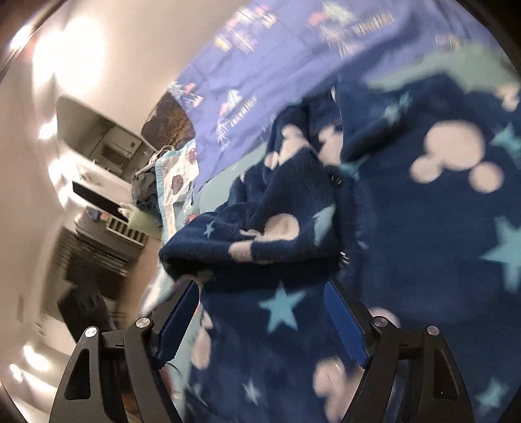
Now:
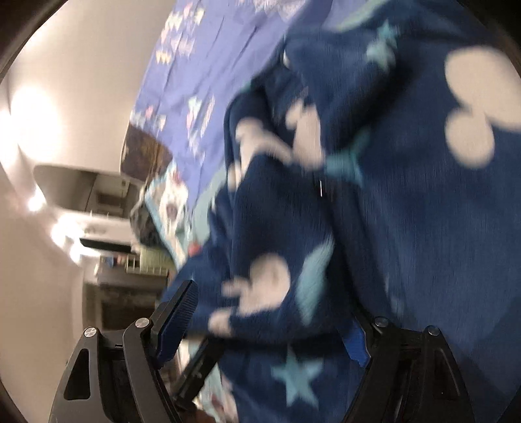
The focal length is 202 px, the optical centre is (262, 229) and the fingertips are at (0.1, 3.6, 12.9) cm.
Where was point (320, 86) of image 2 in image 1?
[350, 121]
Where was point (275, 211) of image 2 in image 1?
[300, 186]
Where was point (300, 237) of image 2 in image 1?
[315, 202]
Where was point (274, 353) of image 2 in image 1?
[263, 289]
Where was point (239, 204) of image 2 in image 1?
[276, 177]
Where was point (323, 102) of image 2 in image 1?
[348, 132]
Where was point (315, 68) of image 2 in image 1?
[351, 109]
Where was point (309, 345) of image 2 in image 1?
[300, 277]
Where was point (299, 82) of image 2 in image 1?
[337, 113]
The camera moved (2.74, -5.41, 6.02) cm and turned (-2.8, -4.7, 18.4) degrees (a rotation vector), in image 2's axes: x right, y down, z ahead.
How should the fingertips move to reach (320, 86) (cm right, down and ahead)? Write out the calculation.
Match in image 1: (350, 121)
Lens distortion: too large to triangulate
Estimated depth ≈ 11.0 cm
Right of the camera ≈ 4.1 cm
Down from the camera ≈ -10.0 cm
Offset = (right, down, depth) - fingertips = (4.1, -10.0, 11.0) - (0.1, 3.6, 12.9) = (4.0, -13.6, -1.9) cm
Would the fingertips close on that exact spot? no
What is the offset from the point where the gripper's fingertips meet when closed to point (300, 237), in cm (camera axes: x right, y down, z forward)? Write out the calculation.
Match in image 1: (315, 202)
Lens distortion: small
Corrected for the turn = (315, 202) rotated by (2.8, 4.7, -18.4) degrees = (320, 173)
Disparity in y = 173 - 237 = -64 px
Pixels from centre = 173 - 229 = -56 px
Depth = (focal length * move down - pixels from centre * move ahead) / disparity = (202 * (-5.41) - (-56) * 6.02) / (-64) = (-1092.82 - (-337.12)) / (-64) = -755.7 / (-64) = 11.8 cm
Right of the camera = (x - centre x) * depth / focal length = (300 - 262) * 11.8 / 202 = 2.2 cm
Down from the camera = (y - centre y) * depth / focal length = (237 - 229) * 11.8 / 202 = 0.5 cm
Offset = (right, down, depth) - fingertips = (2.2, 0.5, 11.8) - (0.1, 3.6, 12.9) = (2.1, -3.1, -1.1) cm
Would the fingertips close on that exact spot? no
